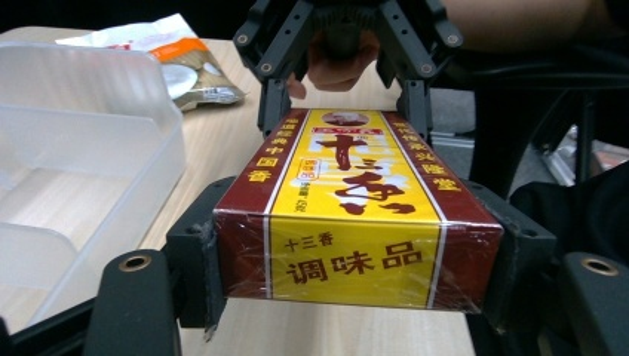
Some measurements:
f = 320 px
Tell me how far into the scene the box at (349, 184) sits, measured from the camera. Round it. The estimated depth of the box at (349, 184) from the camera is 8 cm.
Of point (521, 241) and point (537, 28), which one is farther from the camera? Looking at point (537, 28) and point (521, 241), the one further back is point (537, 28).
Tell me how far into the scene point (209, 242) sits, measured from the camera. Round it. Point (209, 242) lies at roughly 7 cm from the camera.
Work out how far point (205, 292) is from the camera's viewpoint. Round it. In this image, the depth of point (205, 292) is roughly 7 cm.
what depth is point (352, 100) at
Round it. The distance between the lens and point (352, 100) is 39 cm.
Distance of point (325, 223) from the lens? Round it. Point (325, 223) has a depth from the camera of 7 cm.
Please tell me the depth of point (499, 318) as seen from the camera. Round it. The camera's distance to point (499, 318) comes out to 7 cm.
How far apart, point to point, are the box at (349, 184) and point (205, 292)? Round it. The box at (349, 184) and point (205, 292) sit about 4 cm from each other.
